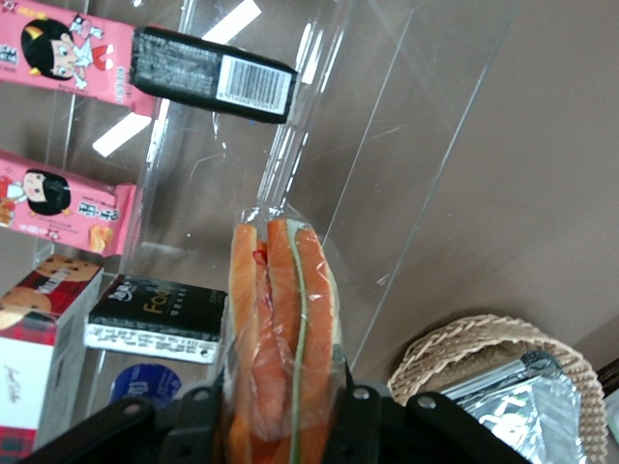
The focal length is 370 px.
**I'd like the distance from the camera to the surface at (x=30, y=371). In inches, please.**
approx. 9.7 in

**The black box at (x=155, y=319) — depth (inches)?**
approx. 8.4 in

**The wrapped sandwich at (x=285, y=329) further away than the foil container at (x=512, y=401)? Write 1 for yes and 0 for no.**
0

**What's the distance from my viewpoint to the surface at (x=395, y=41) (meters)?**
approx. 0.305 m

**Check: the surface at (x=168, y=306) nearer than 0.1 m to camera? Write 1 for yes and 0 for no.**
0

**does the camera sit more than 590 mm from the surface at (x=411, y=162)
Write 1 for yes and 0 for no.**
0

